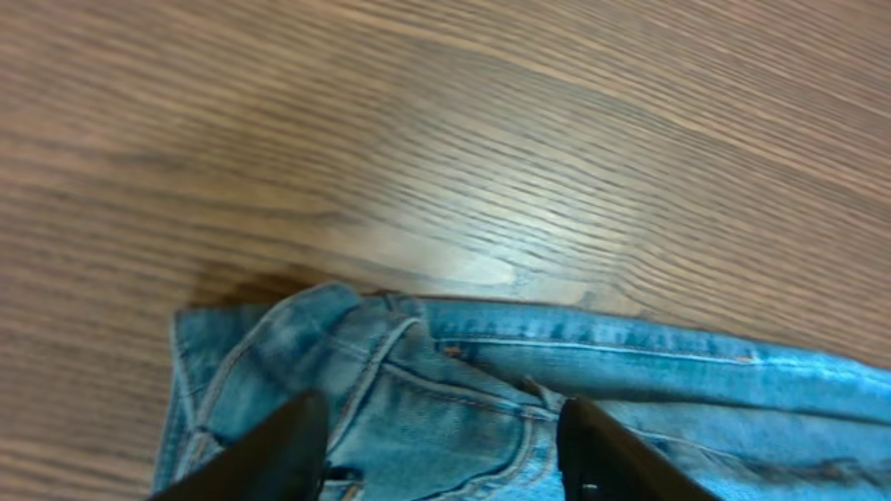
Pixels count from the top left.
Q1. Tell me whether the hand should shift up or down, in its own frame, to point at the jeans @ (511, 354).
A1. down

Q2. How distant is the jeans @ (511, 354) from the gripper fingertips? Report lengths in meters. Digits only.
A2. 0.109

